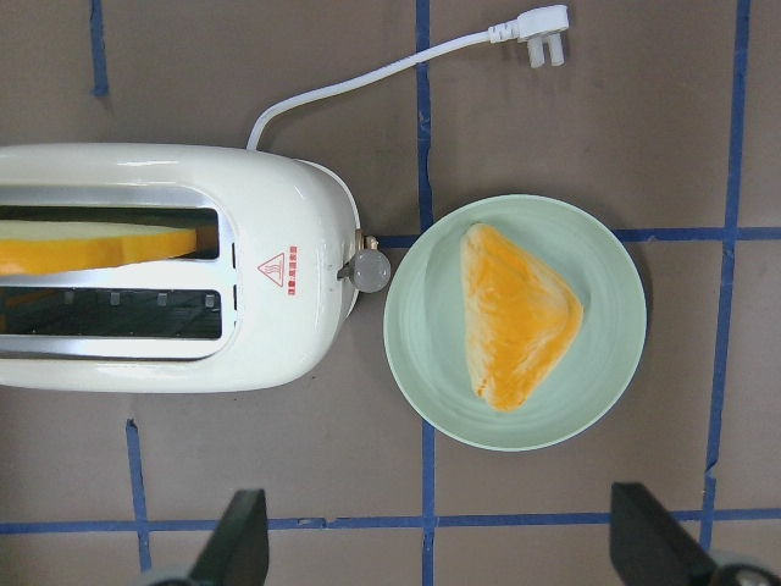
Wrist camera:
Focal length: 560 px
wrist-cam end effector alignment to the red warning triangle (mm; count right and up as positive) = (-74, 59)
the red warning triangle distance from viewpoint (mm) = 287
